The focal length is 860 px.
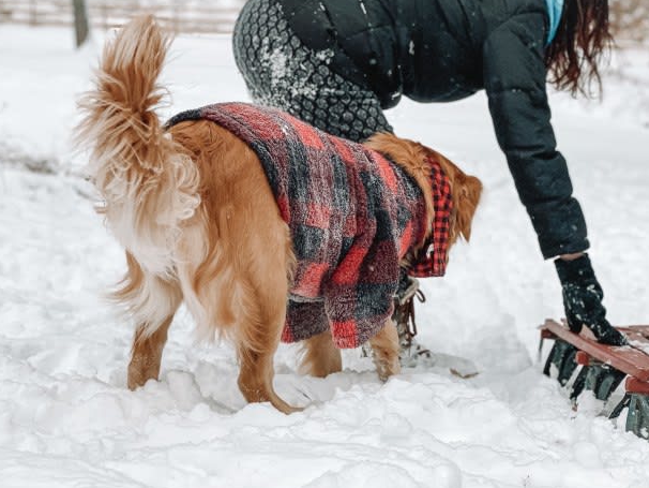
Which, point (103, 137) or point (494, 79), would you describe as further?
point (494, 79)

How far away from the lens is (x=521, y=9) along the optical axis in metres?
3.45

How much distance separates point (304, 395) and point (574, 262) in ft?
3.89

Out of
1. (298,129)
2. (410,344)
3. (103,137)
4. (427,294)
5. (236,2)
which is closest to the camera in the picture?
(103,137)

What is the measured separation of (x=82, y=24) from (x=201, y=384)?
18097 millimetres

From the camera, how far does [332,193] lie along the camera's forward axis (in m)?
2.97

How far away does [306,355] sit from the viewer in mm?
3673

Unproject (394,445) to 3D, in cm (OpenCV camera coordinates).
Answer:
(19, 56, 242)

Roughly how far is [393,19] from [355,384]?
1.46 meters

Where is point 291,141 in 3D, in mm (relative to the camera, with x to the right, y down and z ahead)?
(-108, -340, 2840)

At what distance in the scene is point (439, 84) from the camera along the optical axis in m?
3.65

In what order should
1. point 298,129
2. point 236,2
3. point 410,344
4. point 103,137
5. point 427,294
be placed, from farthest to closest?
point 236,2 → point 427,294 → point 410,344 → point 298,129 → point 103,137

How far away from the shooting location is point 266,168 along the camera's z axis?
8.97 ft

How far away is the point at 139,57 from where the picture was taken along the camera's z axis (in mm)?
2422

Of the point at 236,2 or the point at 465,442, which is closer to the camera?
the point at 465,442

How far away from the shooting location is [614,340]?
11.3ft

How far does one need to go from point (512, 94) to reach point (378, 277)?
2.95 ft

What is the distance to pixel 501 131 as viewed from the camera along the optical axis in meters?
3.41

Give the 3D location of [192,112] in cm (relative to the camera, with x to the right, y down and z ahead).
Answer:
(-44, -44, 284)

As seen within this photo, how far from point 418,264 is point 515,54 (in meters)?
0.94

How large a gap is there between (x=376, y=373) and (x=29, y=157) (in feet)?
15.6

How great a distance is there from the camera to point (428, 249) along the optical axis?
11.8ft

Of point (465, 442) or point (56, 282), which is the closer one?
point (465, 442)
